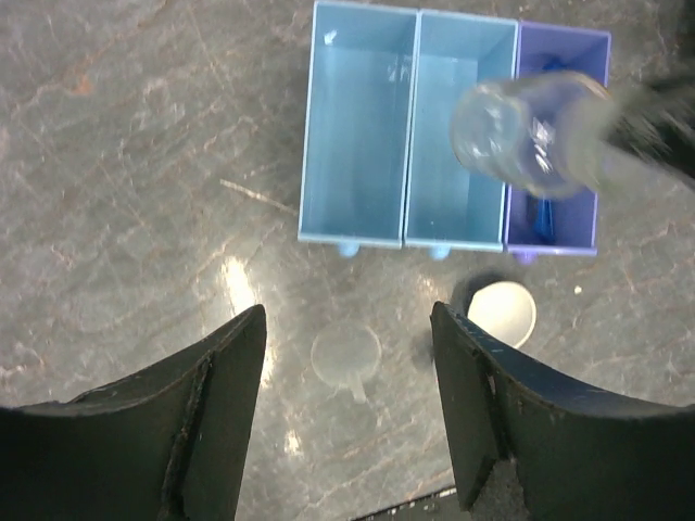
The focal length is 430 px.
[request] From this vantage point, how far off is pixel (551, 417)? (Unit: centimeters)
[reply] 6.1 cm.
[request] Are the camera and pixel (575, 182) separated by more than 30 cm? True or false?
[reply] False.
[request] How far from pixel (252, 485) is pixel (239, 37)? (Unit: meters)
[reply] 0.395 m.
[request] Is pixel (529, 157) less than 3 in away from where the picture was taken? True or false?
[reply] False.
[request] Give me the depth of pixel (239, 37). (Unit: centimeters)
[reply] 35.4 cm.
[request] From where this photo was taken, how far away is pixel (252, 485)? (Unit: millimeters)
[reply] 385 mm.
